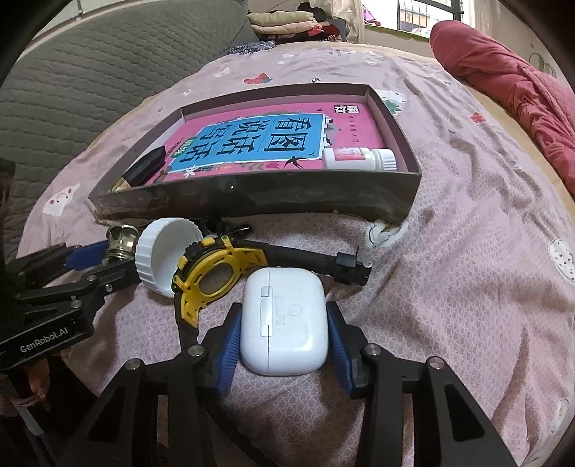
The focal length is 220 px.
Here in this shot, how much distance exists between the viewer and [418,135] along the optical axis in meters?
0.196

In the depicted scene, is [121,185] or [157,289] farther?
[121,185]

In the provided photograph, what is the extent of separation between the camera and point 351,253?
0.401 ft

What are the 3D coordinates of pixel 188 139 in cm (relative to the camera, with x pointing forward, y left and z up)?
(24.8, 12.9, 15.0)

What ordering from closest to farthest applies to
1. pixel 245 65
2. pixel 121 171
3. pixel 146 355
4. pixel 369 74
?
pixel 146 355, pixel 121 171, pixel 369 74, pixel 245 65

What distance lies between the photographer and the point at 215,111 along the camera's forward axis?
28.7cm

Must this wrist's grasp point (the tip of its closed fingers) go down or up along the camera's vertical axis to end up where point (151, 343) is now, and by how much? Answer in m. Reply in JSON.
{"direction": "down", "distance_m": 0.019}

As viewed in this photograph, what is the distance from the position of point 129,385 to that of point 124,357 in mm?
76

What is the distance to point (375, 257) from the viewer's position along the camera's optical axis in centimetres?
11.6

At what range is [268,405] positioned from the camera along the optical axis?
0.085 meters

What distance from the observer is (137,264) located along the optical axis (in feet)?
0.355

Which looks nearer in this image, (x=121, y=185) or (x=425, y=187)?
(x=425, y=187)

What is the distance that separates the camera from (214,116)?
28.6 centimetres

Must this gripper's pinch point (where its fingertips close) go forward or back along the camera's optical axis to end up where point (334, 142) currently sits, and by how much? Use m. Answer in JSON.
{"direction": "forward", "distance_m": 0.054}

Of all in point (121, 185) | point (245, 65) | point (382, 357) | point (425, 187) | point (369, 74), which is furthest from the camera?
point (245, 65)

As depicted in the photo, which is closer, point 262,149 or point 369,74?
point 262,149

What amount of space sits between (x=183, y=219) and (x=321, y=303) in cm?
9.2

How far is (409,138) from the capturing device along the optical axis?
192mm

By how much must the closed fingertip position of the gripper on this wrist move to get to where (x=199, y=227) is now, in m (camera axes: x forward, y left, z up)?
(0.018, 0.062, 0.053)

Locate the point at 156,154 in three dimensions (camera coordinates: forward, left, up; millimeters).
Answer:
(200, 144, 109)

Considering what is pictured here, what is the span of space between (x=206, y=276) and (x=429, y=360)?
11.6 cm

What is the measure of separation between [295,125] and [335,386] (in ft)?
0.776

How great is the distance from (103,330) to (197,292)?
9.4cm

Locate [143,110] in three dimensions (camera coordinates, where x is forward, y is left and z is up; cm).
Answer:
(41.2, 38.2, 38.0)

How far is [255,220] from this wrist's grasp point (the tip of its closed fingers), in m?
0.064

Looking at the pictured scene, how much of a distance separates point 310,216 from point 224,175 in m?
0.058

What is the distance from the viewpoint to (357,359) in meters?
0.072
